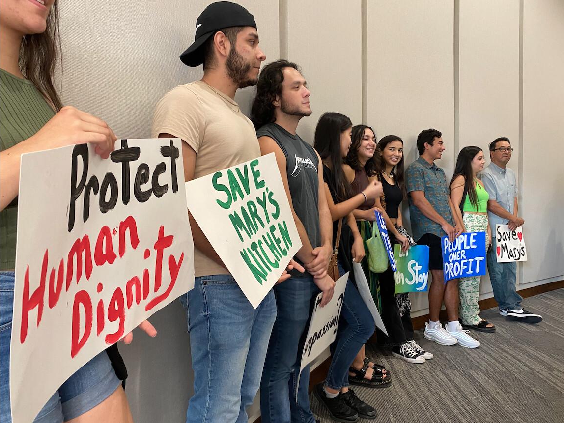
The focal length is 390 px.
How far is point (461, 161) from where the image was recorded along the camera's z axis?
3266 millimetres

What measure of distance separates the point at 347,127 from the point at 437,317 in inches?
69.0

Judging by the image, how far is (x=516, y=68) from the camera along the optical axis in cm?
397

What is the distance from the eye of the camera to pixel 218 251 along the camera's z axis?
2.99 ft

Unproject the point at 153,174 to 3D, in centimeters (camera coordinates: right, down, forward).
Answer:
(-23, -7, 70)

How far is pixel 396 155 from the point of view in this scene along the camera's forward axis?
2.68 meters

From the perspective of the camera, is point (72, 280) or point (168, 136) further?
point (168, 136)

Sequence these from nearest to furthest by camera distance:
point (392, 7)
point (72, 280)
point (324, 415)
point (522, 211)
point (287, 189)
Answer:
point (72, 280) → point (287, 189) → point (324, 415) → point (392, 7) → point (522, 211)

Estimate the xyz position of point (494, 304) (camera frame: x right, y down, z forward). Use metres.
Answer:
(2.03, 0.89, 3.76)

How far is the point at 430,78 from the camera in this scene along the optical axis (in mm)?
3229

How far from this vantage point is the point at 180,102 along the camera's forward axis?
1.02 m

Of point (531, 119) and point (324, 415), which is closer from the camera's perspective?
point (324, 415)

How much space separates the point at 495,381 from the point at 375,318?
3.03 ft

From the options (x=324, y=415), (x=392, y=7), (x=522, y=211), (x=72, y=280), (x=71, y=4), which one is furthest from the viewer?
(x=522, y=211)

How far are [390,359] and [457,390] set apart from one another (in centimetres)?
48

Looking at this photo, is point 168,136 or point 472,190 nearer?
point 168,136

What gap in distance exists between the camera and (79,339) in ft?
1.78

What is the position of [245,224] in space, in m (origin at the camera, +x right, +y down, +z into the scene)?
(-0.09, 0.03, 1.01)

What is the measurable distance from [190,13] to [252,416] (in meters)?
1.58

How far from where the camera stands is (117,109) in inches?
44.1

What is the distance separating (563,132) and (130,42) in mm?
4942

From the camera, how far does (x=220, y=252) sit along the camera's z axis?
3.00ft

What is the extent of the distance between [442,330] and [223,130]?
247 centimetres
